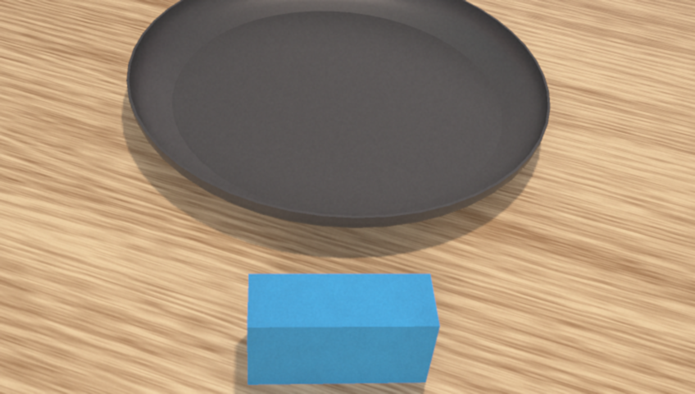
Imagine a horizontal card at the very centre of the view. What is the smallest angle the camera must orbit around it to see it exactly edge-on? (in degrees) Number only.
43
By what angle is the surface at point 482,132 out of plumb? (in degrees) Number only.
90
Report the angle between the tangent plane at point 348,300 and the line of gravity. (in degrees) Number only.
90
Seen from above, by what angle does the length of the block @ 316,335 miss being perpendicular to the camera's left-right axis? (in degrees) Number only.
82
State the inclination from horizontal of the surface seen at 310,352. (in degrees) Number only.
90
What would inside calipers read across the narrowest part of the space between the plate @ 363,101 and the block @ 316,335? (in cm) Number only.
4.5
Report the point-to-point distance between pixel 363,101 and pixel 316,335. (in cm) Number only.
19.1
